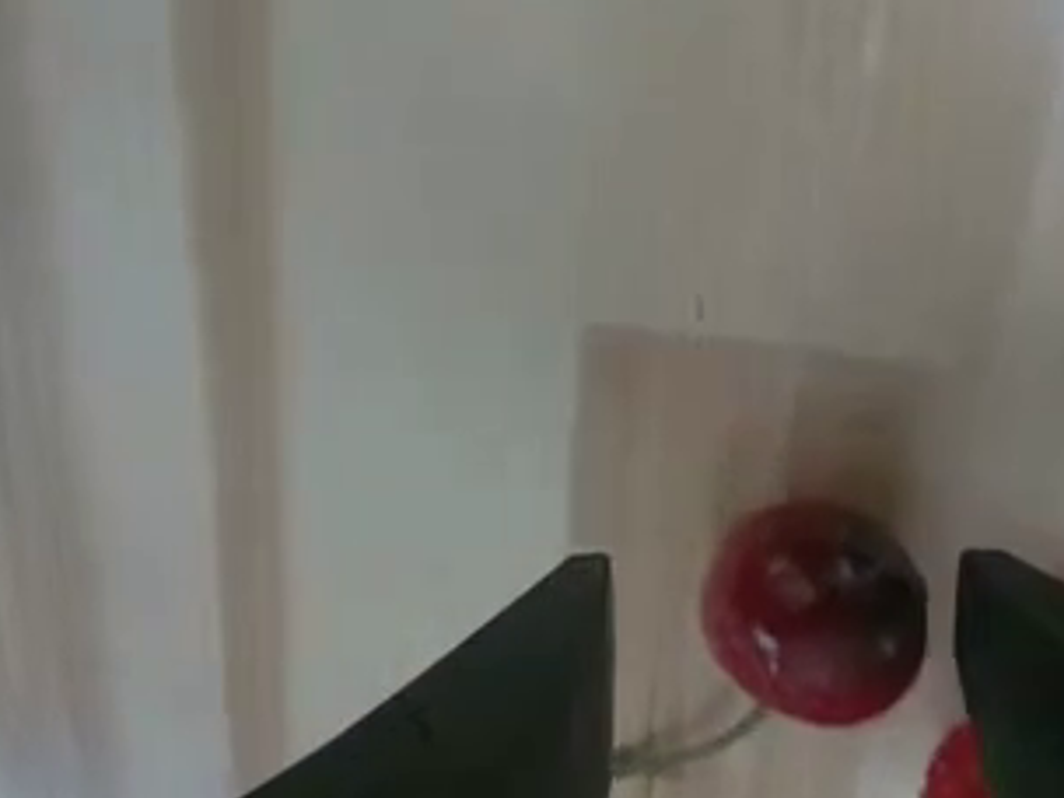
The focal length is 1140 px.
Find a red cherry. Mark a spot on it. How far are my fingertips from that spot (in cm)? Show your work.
Where the fingertips would meet: at (789, 593), depth ~ 10.9 cm
Red cherry: at (813, 607), depth ~ 11.4 cm
Ahead = object depth - fingertip depth = 11.4 - 10.9 = 0.5 cm
Right of the fingertips ~ 0.3 cm
Down from the fingertips ~ 0.2 cm
Total distance = sqrt(ahead**2 + right**2 + down**2) = sqrt(0.5**2 + 0.3**2 + 0.2**2) = 0.6 cm
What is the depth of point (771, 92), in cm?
11.1
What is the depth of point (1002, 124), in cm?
10.9
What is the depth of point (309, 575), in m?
0.139
